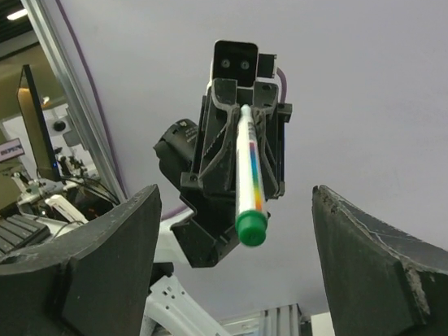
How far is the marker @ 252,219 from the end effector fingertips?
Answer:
1.5 inches
